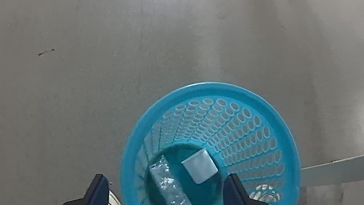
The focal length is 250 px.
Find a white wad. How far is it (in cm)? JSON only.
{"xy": [199, 166], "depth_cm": 54.3}
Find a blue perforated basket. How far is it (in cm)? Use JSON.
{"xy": [263, 127], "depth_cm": 37.7}
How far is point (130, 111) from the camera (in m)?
0.572
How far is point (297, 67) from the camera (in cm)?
67.8
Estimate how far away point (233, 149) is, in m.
0.484
